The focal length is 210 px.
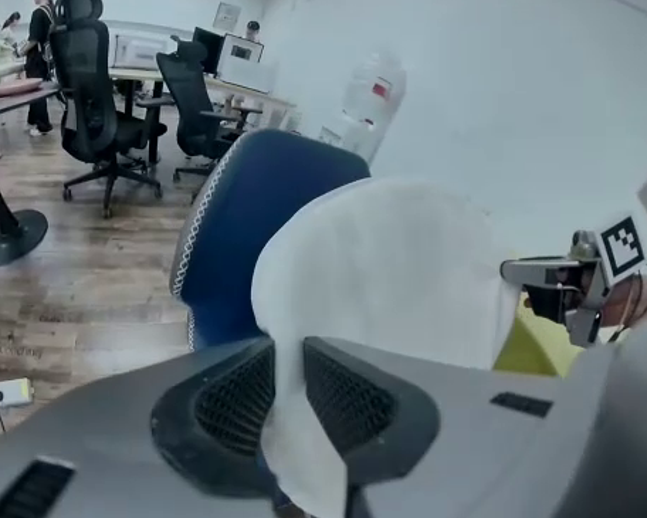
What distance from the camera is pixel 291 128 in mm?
2260

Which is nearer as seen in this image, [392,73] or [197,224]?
[197,224]

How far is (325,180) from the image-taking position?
1.207 feet

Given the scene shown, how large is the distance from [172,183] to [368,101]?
5.262 ft

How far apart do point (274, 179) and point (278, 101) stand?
215.1cm

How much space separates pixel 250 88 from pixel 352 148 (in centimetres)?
140.7

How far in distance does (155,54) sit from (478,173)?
2.399 meters

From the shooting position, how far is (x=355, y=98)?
1152 mm

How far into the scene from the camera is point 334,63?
5.227ft

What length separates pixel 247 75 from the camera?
1581 mm

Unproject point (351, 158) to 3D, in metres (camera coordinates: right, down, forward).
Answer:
(0.058, -0.195, 0.392)

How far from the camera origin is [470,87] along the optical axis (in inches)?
33.23

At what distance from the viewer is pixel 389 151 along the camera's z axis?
1.318m

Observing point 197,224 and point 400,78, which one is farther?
point 400,78

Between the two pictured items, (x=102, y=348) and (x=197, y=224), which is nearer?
(x=197, y=224)

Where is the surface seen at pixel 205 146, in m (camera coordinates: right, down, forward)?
(-0.731, -0.695, 1.092)

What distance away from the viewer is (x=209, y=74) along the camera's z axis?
1746 mm

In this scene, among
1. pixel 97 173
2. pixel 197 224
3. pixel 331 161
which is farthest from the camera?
pixel 97 173

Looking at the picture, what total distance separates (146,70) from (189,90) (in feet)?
1.947

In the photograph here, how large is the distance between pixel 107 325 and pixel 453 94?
206.1cm

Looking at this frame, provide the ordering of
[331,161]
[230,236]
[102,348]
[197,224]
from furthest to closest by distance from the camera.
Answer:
1. [102,348]
2. [331,161]
3. [230,236]
4. [197,224]

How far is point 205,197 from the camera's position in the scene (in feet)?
0.806

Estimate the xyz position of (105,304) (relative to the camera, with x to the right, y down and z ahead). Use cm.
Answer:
(-94.5, 24.3, 66.7)
